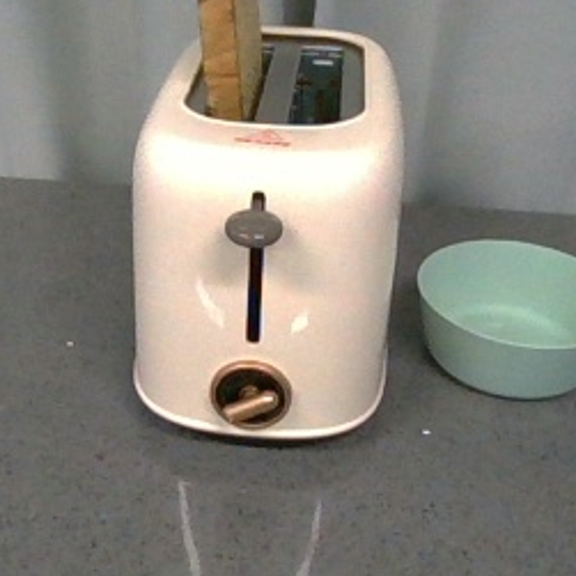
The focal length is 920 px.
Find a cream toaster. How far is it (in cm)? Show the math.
Location: (265, 212)
Edges: (134, 234), (395, 234)
Apparent size = 395 − 134 = 261 px
Actual size ≈ 12.0 cm
Depth = focal length × actual size ÷ apparent size = 920 × 12.0 ÷ 261 = 42.3 cm
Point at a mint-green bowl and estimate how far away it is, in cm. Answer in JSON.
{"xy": [519, 315], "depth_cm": 58.9}
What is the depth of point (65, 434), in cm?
48.4
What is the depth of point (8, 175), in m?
0.77
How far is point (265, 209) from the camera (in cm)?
38.8
